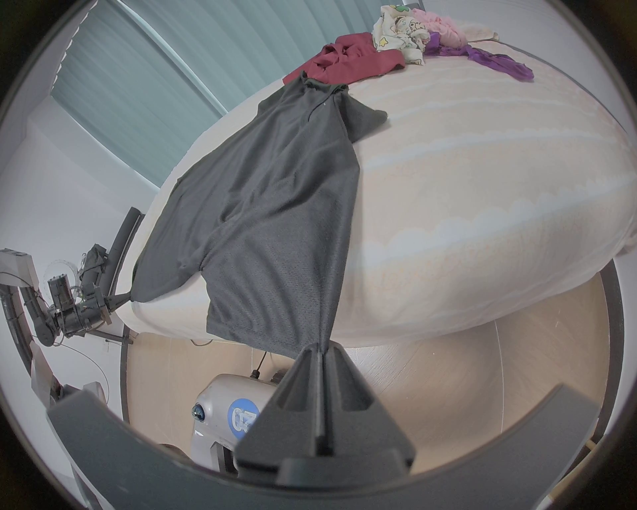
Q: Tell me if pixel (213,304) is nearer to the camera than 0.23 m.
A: yes
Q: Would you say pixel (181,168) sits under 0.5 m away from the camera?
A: no
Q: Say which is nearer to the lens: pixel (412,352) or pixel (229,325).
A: pixel (229,325)
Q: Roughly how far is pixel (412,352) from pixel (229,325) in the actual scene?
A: 0.461 m
